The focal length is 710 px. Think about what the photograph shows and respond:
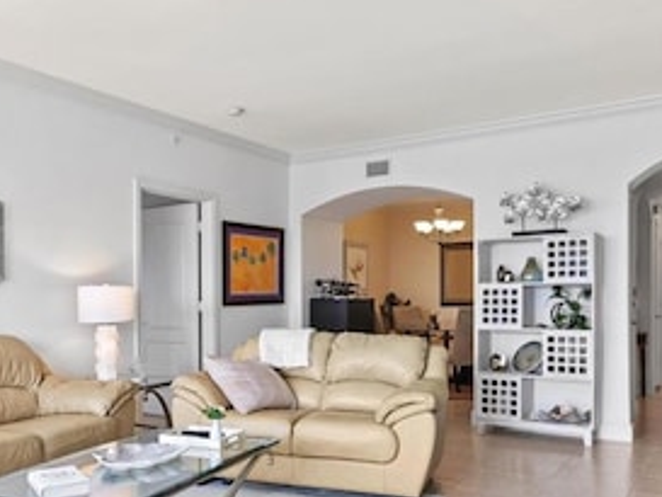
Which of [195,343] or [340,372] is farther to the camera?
[195,343]

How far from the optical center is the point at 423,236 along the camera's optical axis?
1110cm

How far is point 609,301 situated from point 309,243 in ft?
9.98

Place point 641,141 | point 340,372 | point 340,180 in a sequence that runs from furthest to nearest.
point 340,180 > point 641,141 > point 340,372

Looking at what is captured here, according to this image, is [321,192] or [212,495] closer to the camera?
[212,495]

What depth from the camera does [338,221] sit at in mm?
8039

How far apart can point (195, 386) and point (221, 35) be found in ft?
6.93

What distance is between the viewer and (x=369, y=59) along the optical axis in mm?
4658

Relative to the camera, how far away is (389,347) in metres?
4.72

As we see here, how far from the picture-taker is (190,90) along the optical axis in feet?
17.1

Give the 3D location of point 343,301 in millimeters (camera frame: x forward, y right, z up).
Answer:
(7295, 106, -572)

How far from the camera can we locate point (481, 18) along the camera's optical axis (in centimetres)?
404

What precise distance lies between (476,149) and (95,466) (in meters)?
4.73

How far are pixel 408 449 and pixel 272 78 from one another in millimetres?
2693

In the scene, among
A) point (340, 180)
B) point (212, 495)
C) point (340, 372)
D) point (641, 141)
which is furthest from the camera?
point (340, 180)

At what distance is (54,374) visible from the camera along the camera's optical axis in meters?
4.44

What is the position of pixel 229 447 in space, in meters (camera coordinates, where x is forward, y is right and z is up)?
(3.09, -0.46, -0.90)

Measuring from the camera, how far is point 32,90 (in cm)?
475

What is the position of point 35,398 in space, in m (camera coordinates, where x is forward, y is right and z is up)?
(4.06, -1.78, -0.91)

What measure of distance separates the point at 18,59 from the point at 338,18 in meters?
2.05

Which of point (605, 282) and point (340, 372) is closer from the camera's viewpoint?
point (340, 372)

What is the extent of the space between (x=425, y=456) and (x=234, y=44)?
264cm

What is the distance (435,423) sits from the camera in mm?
3802
